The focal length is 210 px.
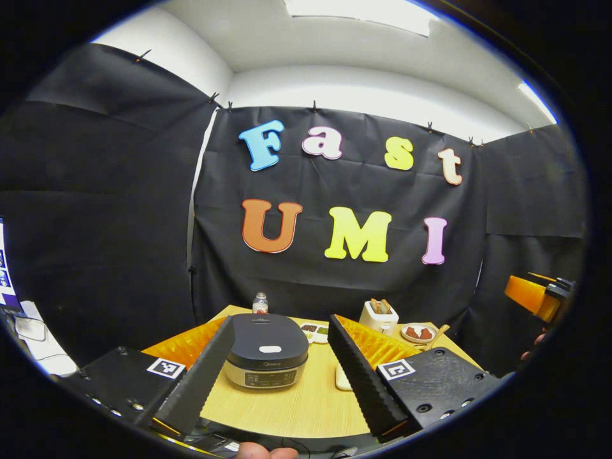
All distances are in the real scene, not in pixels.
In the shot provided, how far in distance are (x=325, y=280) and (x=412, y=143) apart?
108.2 cm

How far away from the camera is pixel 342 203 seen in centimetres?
106.8

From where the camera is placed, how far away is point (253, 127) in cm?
115.0

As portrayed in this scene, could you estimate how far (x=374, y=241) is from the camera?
3.410 ft

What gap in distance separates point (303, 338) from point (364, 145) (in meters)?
1.14

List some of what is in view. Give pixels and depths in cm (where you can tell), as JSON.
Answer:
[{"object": "wooden table", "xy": [297, 408]}, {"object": "wooden spoon", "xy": [440, 333], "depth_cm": 51.3}, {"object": "dark rice cooker", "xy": [265, 357], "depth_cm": 35.0}, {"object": "small bottle", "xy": [259, 302], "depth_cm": 78.4}]

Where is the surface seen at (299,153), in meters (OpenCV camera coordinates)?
(-0.032, -0.499, 1.111)

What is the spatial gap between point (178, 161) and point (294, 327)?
994 millimetres

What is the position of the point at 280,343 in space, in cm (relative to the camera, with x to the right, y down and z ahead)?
(-5.6, 30.9, 41.1)

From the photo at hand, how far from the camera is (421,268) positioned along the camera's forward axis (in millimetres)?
996

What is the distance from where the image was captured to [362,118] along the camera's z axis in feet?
3.58

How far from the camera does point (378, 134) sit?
1.07m

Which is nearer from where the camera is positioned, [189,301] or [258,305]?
[258,305]

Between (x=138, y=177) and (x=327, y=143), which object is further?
(x=327, y=143)

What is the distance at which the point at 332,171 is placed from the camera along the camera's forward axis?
1087 mm

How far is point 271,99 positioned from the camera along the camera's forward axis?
1.25m

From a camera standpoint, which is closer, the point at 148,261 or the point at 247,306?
the point at 148,261

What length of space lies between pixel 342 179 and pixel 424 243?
611mm
